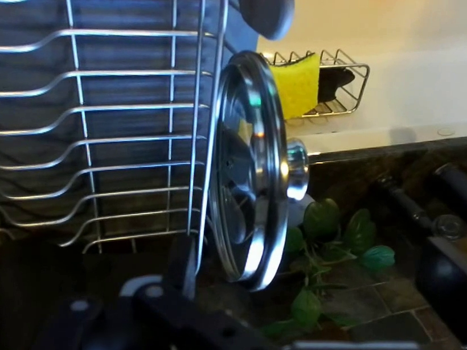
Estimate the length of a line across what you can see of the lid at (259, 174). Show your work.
True size: about 12.9 cm
Opposite edges: (251, 289), (267, 65)
Apparent size = sqrt((267 - 251)^2 + (289 - 65)^2) = 225 px
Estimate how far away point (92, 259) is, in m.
0.406
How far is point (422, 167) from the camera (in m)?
0.587
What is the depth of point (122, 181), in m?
0.403
